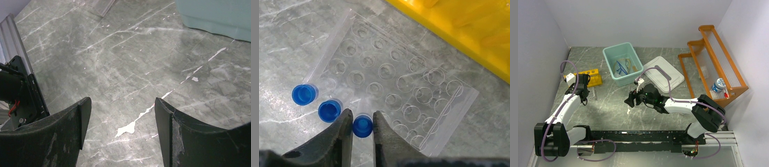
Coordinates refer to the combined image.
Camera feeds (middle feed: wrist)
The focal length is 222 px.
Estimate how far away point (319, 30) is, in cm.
21.5
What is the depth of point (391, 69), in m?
0.219
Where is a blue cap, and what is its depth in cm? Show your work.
Location: (362, 127)
Edge pixels: (363, 115), (363, 137)
Apparent size = 137 - 115 = 22 px
Actual size ≈ 1.3 cm
Depth = focal length × actual size / apparent size = 222 × 1.3 / 22 = 13.1 cm
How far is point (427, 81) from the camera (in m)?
0.221
